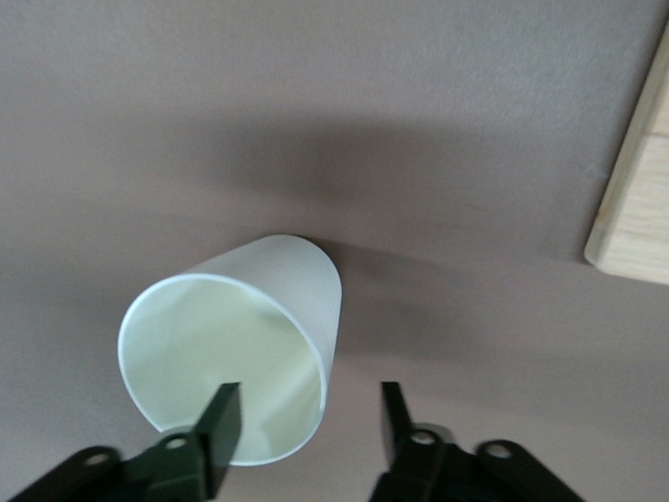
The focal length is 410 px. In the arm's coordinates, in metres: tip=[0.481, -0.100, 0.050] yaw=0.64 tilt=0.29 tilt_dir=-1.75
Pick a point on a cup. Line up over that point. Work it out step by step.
Cup: at (249, 318)
Spot straight below the gripper: (310, 399)
Error right in the image ≈ -0.042 m
Error up in the image ≈ 0.012 m
Image right, in the arm's axes = (cos(yaw), sin(yaw)) = (cos(0.64), sin(0.64)) = (0.802, 0.597)
Image up, in the arm's axes = (-sin(yaw), cos(yaw)) = (-0.597, 0.802)
Move = error right · image right + error up · image up = -0.042 · (0.802, 0.597) + 0.012 · (-0.597, 0.802) = (-0.041, -0.015) m
Target = tip + move = (0.481, -0.100) + (-0.041, -0.015) = (0.440, -0.115) m
Length of the move = √((-0.041)² + (-0.015)²) = 0.044 m
Already lined up (within 0.02 m)? 0.044 ≥ 0.02, so no
